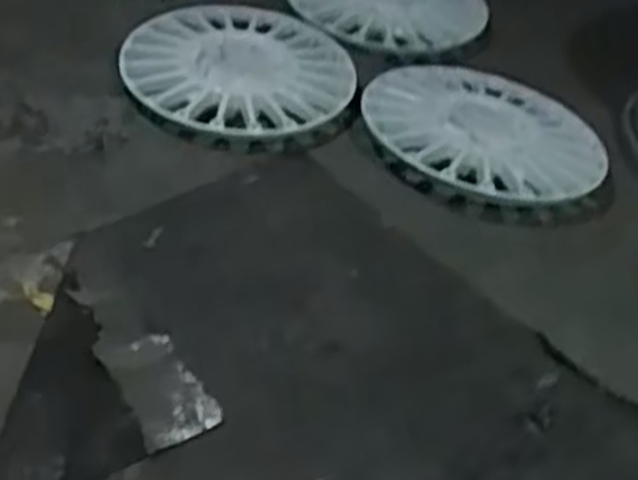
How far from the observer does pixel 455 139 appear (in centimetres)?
119.5

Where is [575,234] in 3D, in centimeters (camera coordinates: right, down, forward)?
(29.9, -0.7, 116.0)

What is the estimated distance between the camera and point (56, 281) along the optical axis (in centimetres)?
97.9

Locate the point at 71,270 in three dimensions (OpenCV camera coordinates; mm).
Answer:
(-257, 32, 980)

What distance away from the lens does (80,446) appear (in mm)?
833

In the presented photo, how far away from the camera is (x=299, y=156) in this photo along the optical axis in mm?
1174

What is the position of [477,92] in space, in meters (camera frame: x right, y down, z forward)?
(0.211, -0.198, 1.308)

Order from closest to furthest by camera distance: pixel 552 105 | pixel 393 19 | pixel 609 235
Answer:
pixel 609 235, pixel 552 105, pixel 393 19

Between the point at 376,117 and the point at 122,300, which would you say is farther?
the point at 376,117

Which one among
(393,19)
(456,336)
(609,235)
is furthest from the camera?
(393,19)

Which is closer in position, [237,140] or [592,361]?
[592,361]

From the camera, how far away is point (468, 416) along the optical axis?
2.896ft

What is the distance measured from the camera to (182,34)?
4.294 feet

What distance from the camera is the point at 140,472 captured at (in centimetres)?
82.4

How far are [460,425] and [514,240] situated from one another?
0.35m

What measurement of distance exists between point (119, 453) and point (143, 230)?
0.957 ft

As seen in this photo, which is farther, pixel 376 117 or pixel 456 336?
pixel 376 117

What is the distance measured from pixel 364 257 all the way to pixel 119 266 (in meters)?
0.27

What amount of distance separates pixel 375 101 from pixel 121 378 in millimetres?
513

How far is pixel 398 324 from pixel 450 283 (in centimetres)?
7.3

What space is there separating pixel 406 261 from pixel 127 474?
388mm

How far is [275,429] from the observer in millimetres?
886

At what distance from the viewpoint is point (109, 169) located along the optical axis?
112.4 cm
